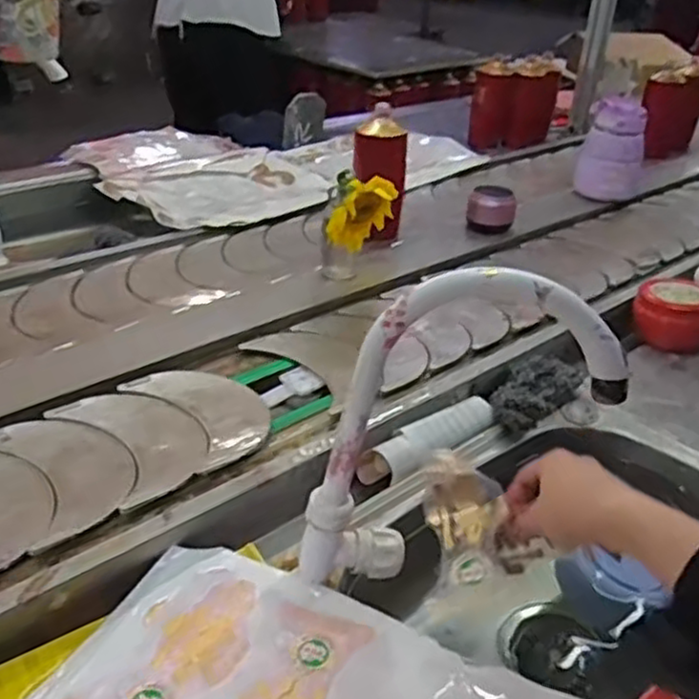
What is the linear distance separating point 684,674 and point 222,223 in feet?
3.037

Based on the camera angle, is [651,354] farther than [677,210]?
No

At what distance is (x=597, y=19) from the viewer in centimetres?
174.6

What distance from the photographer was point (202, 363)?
32.88 inches

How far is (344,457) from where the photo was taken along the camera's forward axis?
0.530m

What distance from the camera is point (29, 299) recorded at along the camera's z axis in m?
0.933

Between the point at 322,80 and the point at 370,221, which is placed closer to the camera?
the point at 370,221

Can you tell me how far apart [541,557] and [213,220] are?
2.530 ft

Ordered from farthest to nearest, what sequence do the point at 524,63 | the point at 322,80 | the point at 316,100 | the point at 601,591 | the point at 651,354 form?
1. the point at 322,80
2. the point at 524,63
3. the point at 316,100
4. the point at 651,354
5. the point at 601,591

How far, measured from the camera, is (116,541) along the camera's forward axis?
58.7 cm

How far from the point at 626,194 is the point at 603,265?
283 millimetres

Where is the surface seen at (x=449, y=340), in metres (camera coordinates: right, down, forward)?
(0.126, -0.011, 0.914)

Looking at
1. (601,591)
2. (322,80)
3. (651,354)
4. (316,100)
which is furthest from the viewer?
(322,80)

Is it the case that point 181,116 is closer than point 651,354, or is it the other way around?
point 651,354

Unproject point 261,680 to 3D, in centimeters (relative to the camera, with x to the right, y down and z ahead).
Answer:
(-6.3, 23.5, 51.4)

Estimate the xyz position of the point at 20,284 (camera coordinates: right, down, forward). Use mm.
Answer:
(-436, -87, 960)

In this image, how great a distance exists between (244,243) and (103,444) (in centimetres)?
50.2

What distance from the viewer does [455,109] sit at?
216.3 cm

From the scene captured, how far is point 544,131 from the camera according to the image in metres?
1.865

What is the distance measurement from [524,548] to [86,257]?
2.439 feet

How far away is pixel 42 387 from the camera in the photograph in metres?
0.769

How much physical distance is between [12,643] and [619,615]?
19.99 inches

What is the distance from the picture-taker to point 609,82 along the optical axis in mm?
2118
